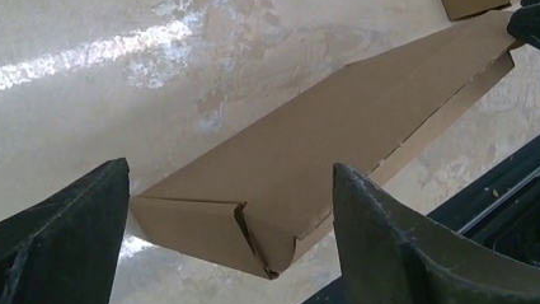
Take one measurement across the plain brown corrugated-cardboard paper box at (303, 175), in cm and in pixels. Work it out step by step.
Actual span ≈ 19.0 cm
Opposite edges: (182, 251), (514, 43)
Apparent span = √((514 - 182)² + (251 - 43)²) = 392 px
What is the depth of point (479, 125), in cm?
47.6
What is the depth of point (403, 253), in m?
0.082
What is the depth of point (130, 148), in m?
0.295
